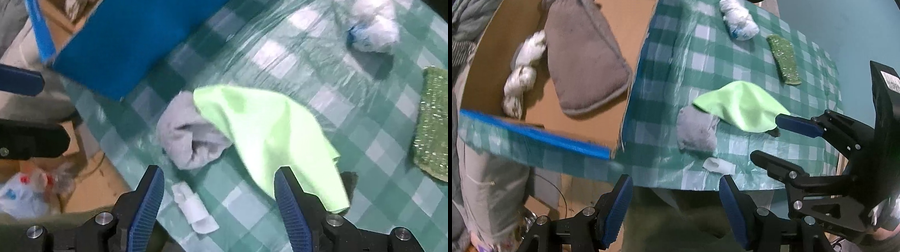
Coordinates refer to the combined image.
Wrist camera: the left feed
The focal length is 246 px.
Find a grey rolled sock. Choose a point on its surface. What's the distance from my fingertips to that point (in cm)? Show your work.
Where the fingertips would meet: pixel (219, 178), depth ≈ 12.9 cm
Grey rolled sock: pixel (188, 135), depth ≈ 18.5 cm
Ahead = object depth - fingertip depth = 18.5 - 12.9 = 5.6 cm
Right of the fingertips ≈ -2.3 cm
Down from the fingertips ≈ -1.7 cm
Total distance = √(ahead² + right² + down²) = √(5.6² + (-2.3)² + (-1.7)²) = 6.3 cm
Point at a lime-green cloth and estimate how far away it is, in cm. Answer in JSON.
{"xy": [267, 132], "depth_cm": 17.8}
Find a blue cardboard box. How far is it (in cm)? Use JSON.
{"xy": [168, 4], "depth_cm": 20.0}
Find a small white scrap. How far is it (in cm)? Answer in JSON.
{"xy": [195, 207], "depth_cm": 19.7}
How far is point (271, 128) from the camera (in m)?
0.177
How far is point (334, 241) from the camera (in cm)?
6.6
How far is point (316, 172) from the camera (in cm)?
14.7
